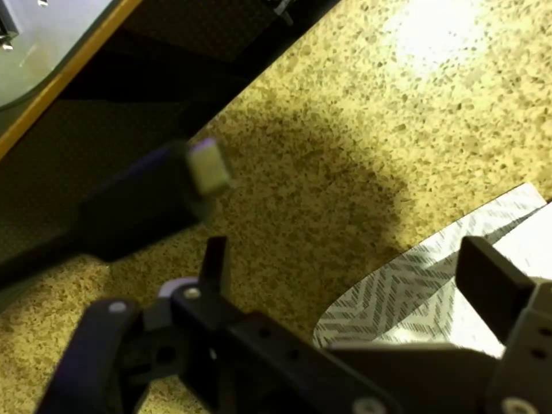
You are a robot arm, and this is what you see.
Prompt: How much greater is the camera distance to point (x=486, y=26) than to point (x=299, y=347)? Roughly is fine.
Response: 163 mm

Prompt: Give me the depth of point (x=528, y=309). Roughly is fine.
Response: 102 mm

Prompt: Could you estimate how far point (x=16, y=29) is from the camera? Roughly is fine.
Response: 277 mm

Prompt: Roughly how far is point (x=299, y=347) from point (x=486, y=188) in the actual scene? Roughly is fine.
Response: 228 mm

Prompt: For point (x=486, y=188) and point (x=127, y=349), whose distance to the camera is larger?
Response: point (x=486, y=188)

